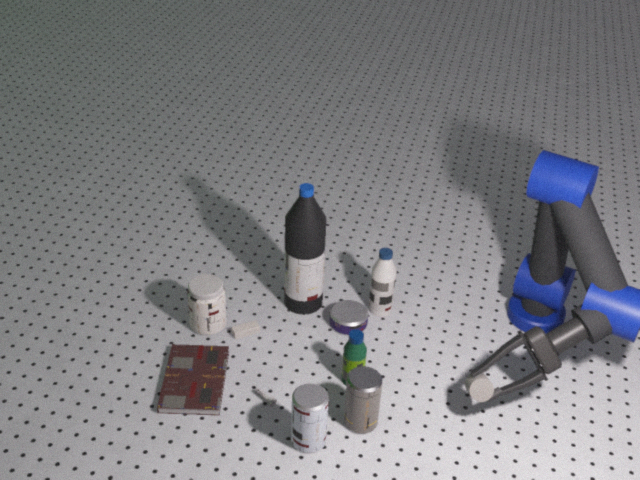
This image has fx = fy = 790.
| closer: the can seen at [309, 418] or the spot at pixel [550, 23] | the can seen at [309, 418] |
| closer: the bottle seen at [382, 284] or the spot at pixel [86, 150] | the bottle seen at [382, 284] |
| closer: the book seen at [194, 380] or the spot at pixel [481, 53] | the book seen at [194, 380] |
| closer: the spot at pixel [33, 365] or the spot at pixel [619, 2] | the spot at pixel [33, 365] |
| line length the book seen at [194, 380] to the can seen at [309, 418] | 29 centimetres |
